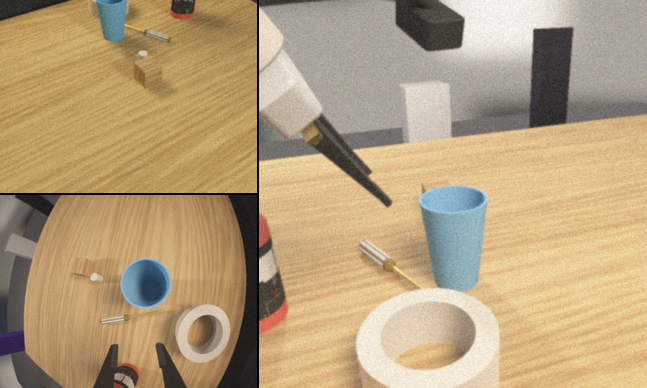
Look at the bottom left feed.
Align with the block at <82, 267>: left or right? Left
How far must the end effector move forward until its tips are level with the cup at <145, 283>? 15.6 cm
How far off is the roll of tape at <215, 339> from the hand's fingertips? 18.4 cm
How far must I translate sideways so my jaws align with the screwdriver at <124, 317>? 1.6 cm left
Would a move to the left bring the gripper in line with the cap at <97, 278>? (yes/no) Yes
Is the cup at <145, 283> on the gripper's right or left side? Right
